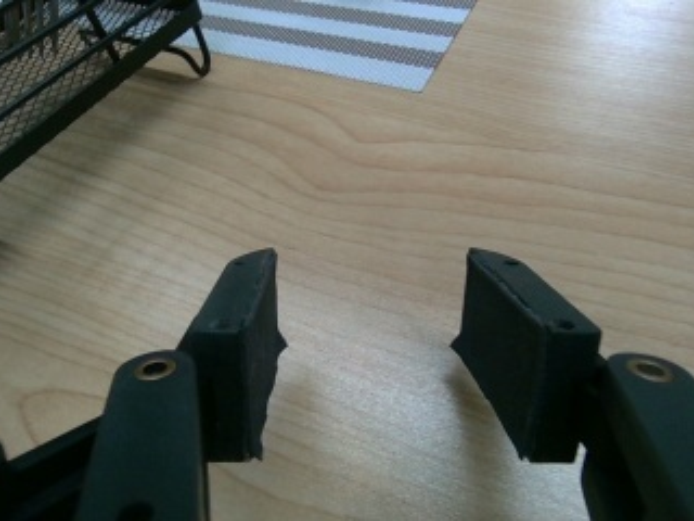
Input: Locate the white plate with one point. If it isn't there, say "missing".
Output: missing
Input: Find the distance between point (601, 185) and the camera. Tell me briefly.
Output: Maybe 146 millimeters.
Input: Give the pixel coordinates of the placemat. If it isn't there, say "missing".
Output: (350, 42)
